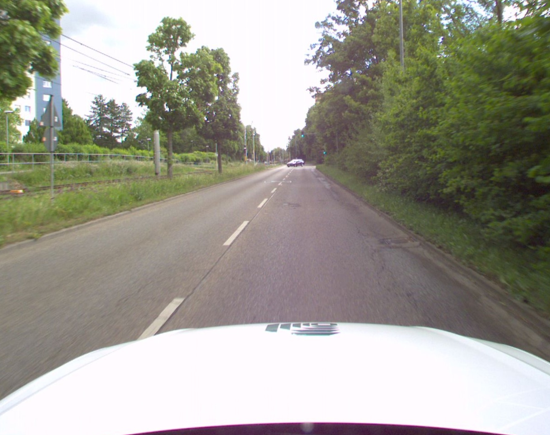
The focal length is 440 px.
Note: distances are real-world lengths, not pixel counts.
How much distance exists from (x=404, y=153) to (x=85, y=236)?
7.70 meters

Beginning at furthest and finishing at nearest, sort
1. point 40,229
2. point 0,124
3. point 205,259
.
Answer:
1. point 0,124
2. point 40,229
3. point 205,259

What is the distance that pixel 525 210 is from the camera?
5345 millimetres

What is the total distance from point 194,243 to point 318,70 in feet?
74.6

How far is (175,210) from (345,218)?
533 cm

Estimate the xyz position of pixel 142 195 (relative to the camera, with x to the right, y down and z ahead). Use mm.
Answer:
(-4430, -805, 15029)

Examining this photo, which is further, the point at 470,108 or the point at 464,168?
the point at 464,168

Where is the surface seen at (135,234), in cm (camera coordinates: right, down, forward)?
(-285, 31, 935)

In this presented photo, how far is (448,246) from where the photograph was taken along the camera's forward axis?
6.60 meters

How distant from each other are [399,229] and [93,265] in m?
5.80

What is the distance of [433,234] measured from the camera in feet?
24.2

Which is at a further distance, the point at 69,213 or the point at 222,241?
the point at 69,213

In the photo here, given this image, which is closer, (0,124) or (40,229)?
(40,229)

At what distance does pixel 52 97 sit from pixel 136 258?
6003mm

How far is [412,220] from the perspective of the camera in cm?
874

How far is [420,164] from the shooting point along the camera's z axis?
9.40 metres

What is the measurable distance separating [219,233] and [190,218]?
8.63 feet

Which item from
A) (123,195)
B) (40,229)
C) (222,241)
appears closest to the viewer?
(222,241)

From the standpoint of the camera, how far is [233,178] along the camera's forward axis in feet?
113

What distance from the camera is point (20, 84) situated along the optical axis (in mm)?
8653

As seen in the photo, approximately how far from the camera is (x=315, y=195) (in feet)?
59.2

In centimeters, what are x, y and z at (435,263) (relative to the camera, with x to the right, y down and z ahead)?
(232, 63, 636)

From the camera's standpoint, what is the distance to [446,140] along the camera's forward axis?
6.73m
